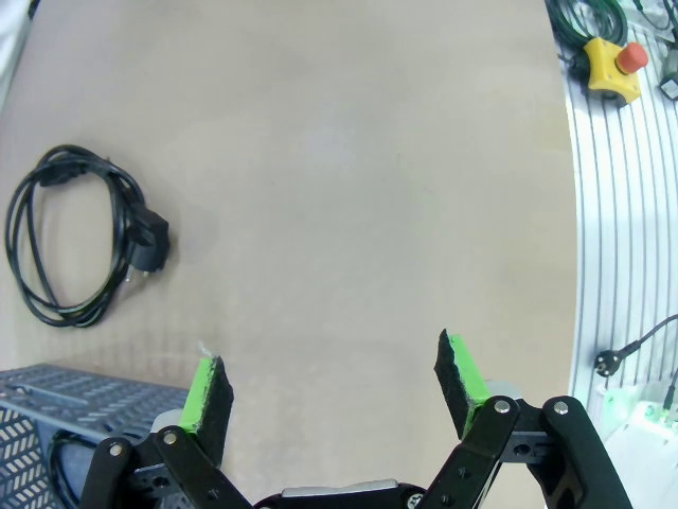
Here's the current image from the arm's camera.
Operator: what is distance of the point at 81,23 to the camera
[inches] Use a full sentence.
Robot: The point at 81,23 has a depth from the camera of 11.7 inches.
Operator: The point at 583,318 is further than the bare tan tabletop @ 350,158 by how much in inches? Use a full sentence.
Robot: The front-to-back separation from the bare tan tabletop @ 350,158 back to the point at 583,318 is 5.2 inches.
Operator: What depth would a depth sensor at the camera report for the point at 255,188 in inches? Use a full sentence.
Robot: From the viewpoint of this photo, the point at 255,188 is 11.3 inches away.
